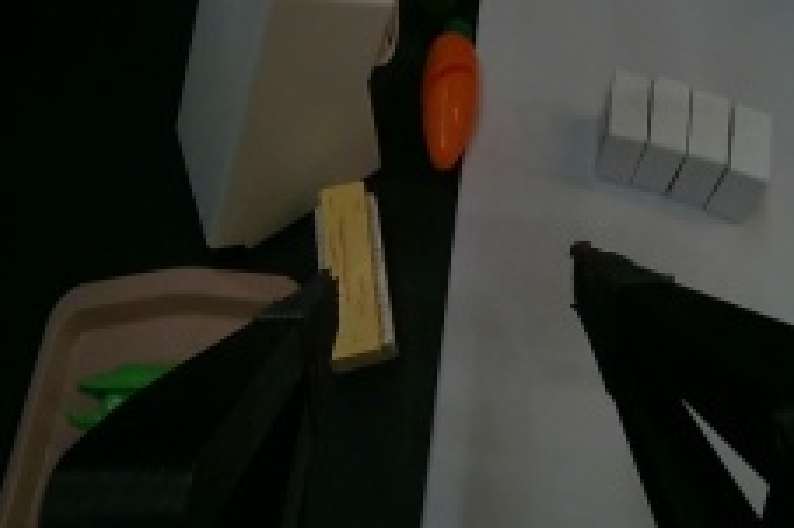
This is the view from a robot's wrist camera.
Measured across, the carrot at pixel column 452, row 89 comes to 3.4 centimeters.
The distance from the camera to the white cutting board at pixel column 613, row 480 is 27.2 centimeters.
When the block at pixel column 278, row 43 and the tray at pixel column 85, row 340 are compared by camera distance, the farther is the tray.
